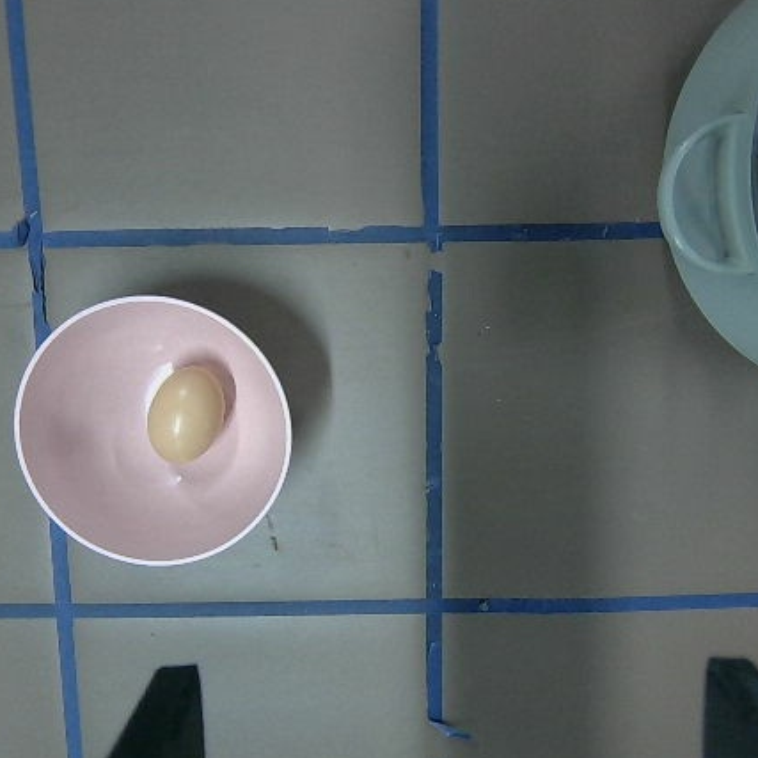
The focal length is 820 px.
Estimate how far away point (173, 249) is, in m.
0.49
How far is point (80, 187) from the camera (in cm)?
48.4
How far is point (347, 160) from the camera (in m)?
0.48
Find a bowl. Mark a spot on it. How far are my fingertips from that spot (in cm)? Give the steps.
Where the fingertips would meet: pixel (446, 682), depth ≈ 16.0 cm
Bowl: pixel (148, 510), depth ≈ 49.4 cm
Forward = object depth - fingertip depth = 49.4 - 16.0 = 33.4 cm
Right of the fingertips ≈ -15.5 cm
Down from the fingertips ≈ 1.8 cm
Distance = √(forward² + right² + down²) = √(33.4² + (-15.5)² + 1.8²) = 36.9 cm
